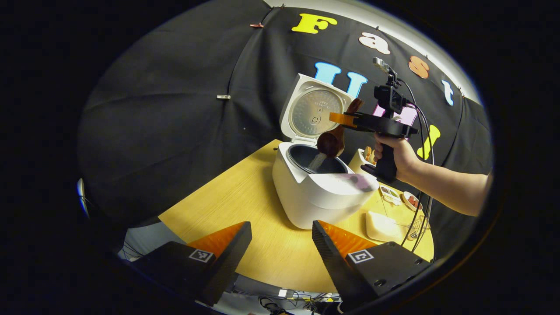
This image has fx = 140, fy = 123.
1. Please verify whether the lens is less than 0.6 m from the spot at pixel (205, 203).
Options: Yes | No
Yes
2. Distance of the spot at pixel (240, 84) from the lens?
Options: 0.204 m | 1.421 m | 0.745 m | 0.390 m
0.745 m
3. nearer the camera? the spot at pixel (275, 78) or the spot at pixel (365, 246)
Options: the spot at pixel (275, 78) | the spot at pixel (365, 246)
the spot at pixel (365, 246)
4. Distance from camera: which is greater, the spot at pixel (362, 82) or the spot at pixel (244, 211)?
Options: the spot at pixel (244, 211) | the spot at pixel (362, 82)
the spot at pixel (362, 82)
5. distance camera the spot at pixel (253, 155)
Options: 1.631 m | 0.633 m | 0.394 m | 1.016 m
0.633 m
